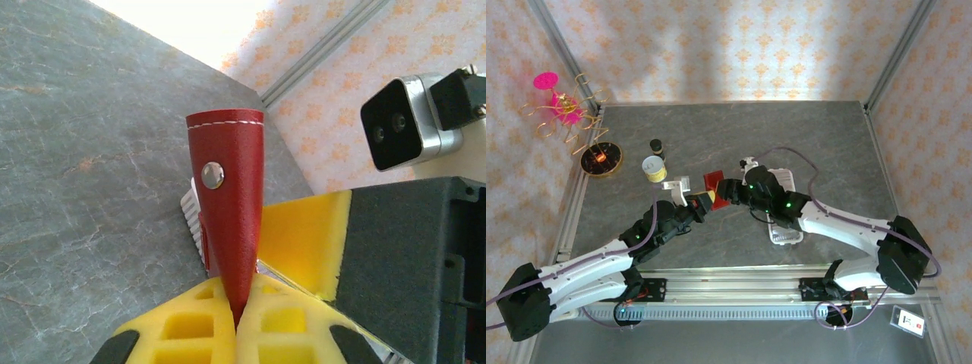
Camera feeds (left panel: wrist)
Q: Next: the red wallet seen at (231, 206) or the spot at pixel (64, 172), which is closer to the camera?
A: The red wallet seen at (231, 206).
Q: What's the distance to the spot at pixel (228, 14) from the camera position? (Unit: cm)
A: Roughly 63.4 centimetres.
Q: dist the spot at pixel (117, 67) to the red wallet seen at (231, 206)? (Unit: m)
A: Roughly 0.458 metres.
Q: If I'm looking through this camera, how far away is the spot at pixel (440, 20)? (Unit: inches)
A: Roughly 25.7 inches.
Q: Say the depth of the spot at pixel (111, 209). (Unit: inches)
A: Roughly 12.0 inches.
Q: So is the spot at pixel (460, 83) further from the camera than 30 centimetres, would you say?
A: No.
